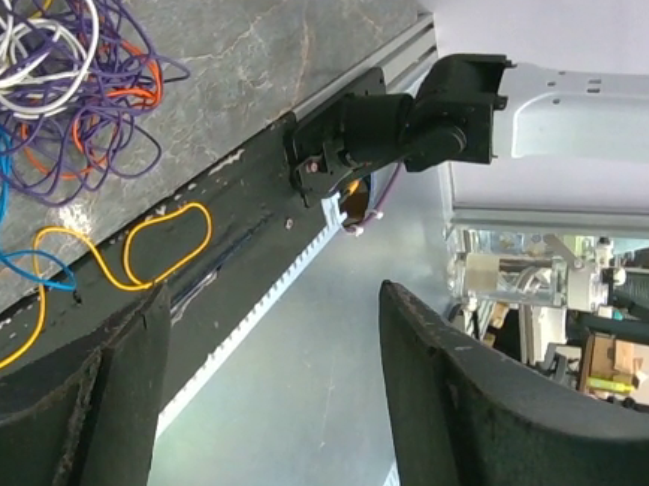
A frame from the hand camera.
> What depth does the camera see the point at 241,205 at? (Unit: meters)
I'd say 0.426 m.
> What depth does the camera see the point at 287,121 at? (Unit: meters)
I'd say 0.474 m.
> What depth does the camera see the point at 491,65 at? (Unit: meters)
I'd say 0.462 m.
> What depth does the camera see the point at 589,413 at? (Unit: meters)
I'd say 0.070 m.
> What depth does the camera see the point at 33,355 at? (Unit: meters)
I'd say 0.282 m.
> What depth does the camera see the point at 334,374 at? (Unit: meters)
I'd say 0.578 m.
